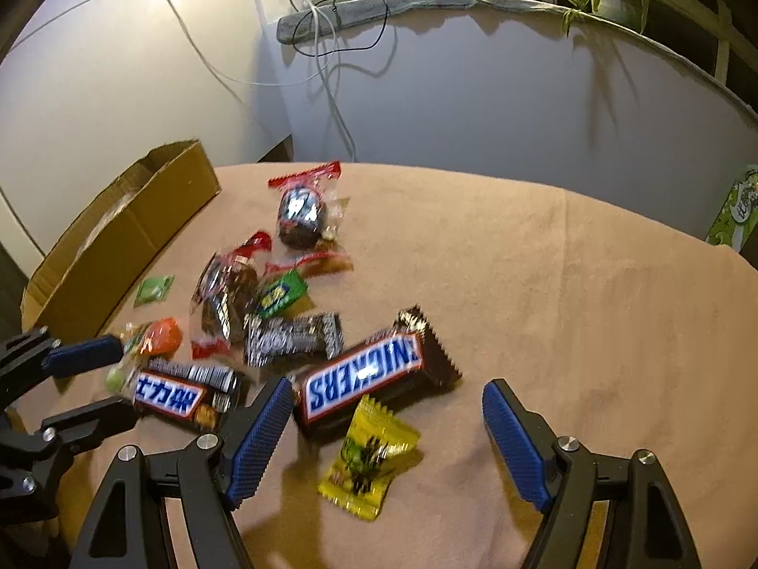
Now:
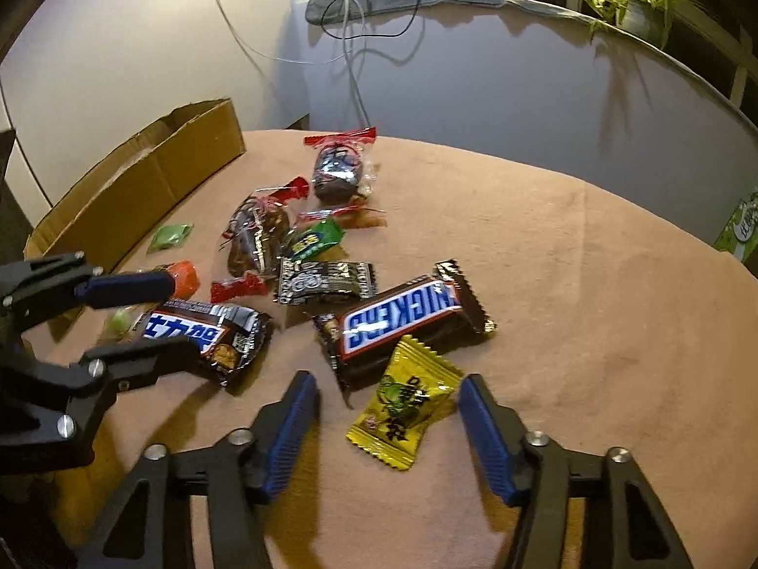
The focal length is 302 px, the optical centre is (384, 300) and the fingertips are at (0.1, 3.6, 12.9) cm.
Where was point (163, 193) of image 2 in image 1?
[143, 243]
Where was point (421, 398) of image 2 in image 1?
[380, 458]
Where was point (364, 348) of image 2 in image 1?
[325, 412]
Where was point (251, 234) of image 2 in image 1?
[217, 298]
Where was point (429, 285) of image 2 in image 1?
[387, 342]
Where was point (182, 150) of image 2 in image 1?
[156, 200]
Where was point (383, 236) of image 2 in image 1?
[350, 282]
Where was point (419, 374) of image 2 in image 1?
[378, 434]
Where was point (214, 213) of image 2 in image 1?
[191, 264]
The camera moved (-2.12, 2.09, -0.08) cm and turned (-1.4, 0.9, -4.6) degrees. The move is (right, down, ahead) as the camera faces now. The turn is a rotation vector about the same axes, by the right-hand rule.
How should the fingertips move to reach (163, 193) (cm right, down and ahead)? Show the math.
In image 1: (143, 243)
Lens distortion: too large to triangulate
Depth ~ 19.8 cm
Right of the camera ~ -19.4 cm
Down from the camera ~ -9.4 cm
Offset = (right, down, depth) - fingertips = (-19.4, -9.4, 19.8) - (0.1, 3.6, 12.9) = (-19.5, -13.0, 6.9) cm
Between the fingers? no
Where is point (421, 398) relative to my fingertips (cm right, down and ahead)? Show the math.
In image 1: (380, 458)
Lens distortion: significant, but it mostly cancels in the depth
Corrected for the turn = (380, 458) rotated by (1.4, -0.9, 4.6) degrees = (363, 448)
Shift in x = 363 - 421 = -58 px
Pixels from centre = 363 - 384 = -21 px
Depth = (focal length * move right - pixels from centre * move ahead) / shift = (302 * (-2.12) - (-21) * (-0.08)) / (-58) = (-640.24 - 1.68) / (-58) = -641.92 / (-58) = 11.1 cm
Right of the camera ~ 1.4 cm
Down from the camera ~ 3.8 cm
Offset = (right, down, depth) - fingertips = (1.4, 3.8, 11.1) - (0.1, 3.6, 12.9) = (1.3, 0.2, -1.8) cm
Between the fingers? yes
